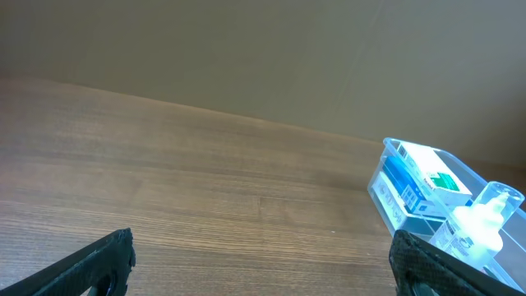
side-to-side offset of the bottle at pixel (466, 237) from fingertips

0.215 m to the right

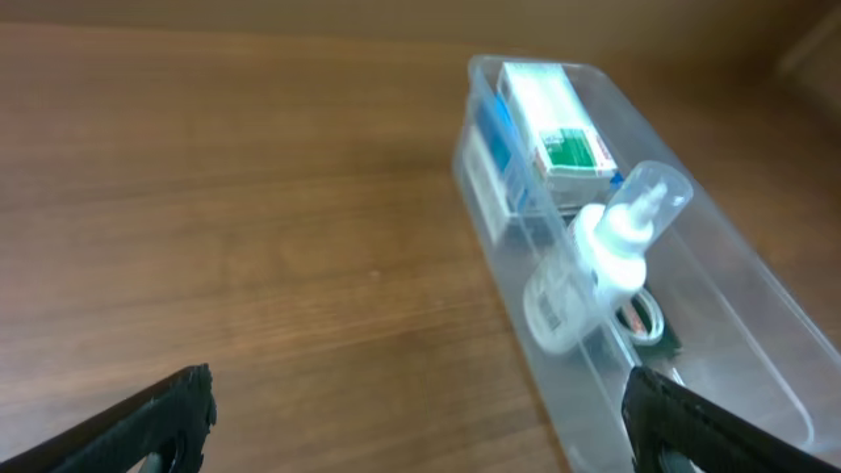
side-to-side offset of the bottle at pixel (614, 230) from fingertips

0.105 m to the right

